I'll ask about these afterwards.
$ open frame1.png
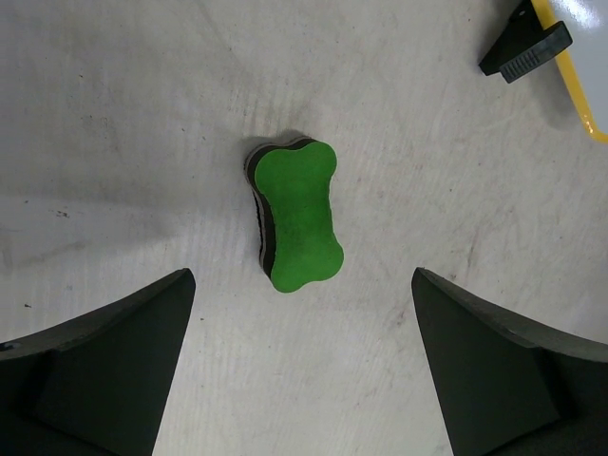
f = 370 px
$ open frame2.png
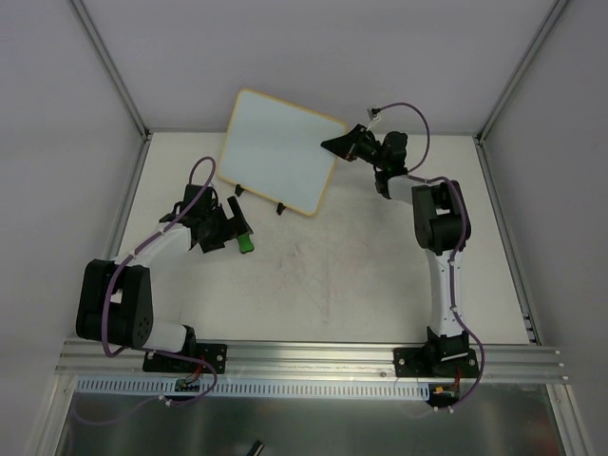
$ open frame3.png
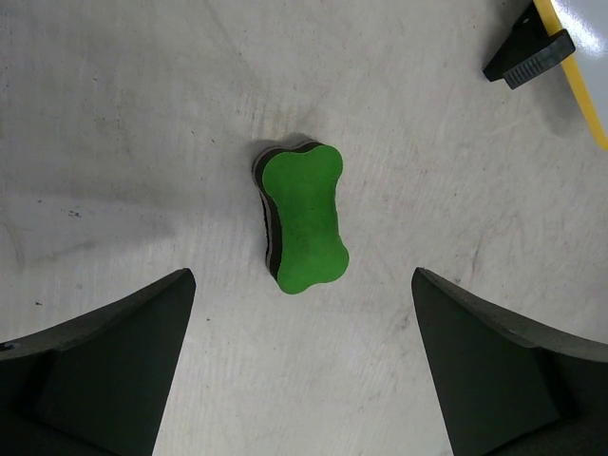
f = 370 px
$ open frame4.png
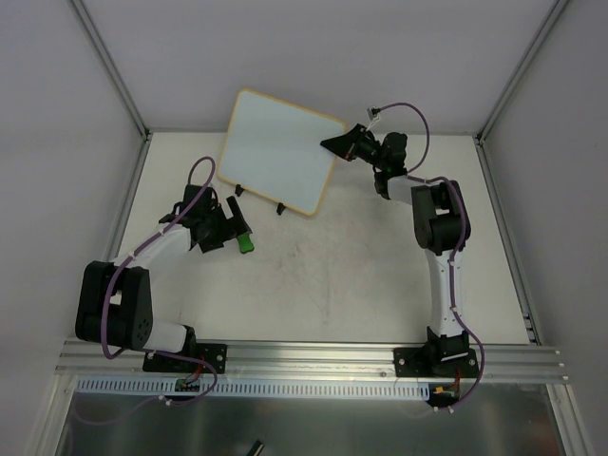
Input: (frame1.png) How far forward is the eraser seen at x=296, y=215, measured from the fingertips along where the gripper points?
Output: ~0.033 m
